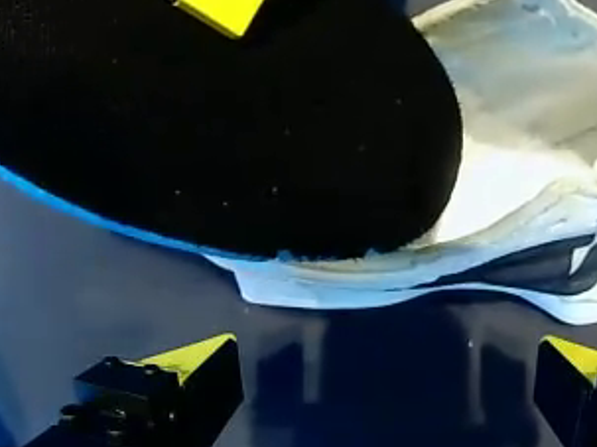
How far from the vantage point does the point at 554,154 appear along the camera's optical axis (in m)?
0.153

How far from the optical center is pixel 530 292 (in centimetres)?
15.5

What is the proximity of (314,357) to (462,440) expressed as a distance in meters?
0.081

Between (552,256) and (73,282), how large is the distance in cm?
25.4

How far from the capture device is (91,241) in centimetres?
23.4

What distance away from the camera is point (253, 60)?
0.252 ft

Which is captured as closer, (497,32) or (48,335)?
(497,32)

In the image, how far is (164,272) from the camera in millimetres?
218

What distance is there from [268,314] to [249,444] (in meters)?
0.070

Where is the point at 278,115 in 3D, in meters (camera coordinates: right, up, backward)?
(-0.004, 0.021, -0.079)

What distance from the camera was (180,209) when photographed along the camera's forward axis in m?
0.063

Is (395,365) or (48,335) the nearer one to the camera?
(395,365)

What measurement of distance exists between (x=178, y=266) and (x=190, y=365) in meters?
0.125

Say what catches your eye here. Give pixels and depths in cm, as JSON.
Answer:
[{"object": "insole", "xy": [129, 44], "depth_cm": 6.0}]

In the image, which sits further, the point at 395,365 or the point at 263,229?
the point at 395,365

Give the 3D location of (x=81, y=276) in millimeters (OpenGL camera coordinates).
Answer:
(-136, -34, -232)

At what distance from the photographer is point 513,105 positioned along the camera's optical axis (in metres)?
0.136

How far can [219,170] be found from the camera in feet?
0.225
